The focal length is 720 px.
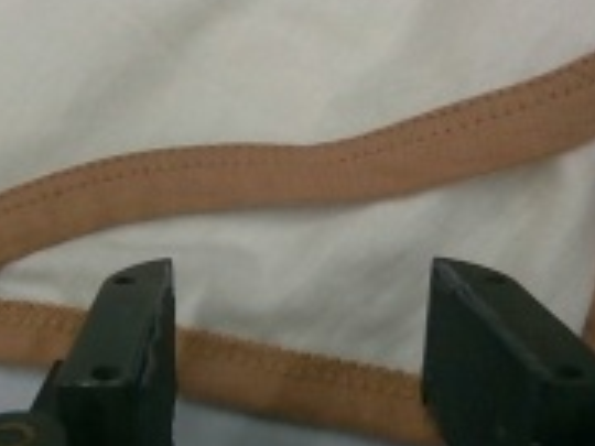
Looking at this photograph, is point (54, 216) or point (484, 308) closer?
point (484, 308)

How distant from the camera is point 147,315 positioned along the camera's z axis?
84mm

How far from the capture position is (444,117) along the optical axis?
0.13m

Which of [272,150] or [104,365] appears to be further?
[272,150]

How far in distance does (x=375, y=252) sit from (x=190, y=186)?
0.113 ft

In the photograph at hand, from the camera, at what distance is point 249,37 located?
0.455ft

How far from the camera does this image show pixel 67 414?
2.70 inches

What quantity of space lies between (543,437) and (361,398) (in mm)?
47

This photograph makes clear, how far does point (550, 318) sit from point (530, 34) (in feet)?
0.24

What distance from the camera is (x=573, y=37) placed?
0.14 m

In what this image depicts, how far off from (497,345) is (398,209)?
50mm

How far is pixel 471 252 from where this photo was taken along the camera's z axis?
0.12m

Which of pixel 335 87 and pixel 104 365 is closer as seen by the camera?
pixel 104 365

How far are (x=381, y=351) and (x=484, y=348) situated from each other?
0.120 feet

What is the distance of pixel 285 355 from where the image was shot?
0.380 ft

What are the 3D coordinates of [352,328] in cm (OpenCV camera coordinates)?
(0.9, 1.8, 11.8)

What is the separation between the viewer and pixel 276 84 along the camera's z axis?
13.5cm

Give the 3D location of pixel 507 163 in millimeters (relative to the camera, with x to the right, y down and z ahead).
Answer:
(36, -10, 129)

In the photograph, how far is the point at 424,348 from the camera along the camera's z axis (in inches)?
4.39

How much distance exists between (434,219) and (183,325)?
47 mm

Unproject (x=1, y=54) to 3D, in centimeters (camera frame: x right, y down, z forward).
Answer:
(-5.7, -3.3, 13.7)
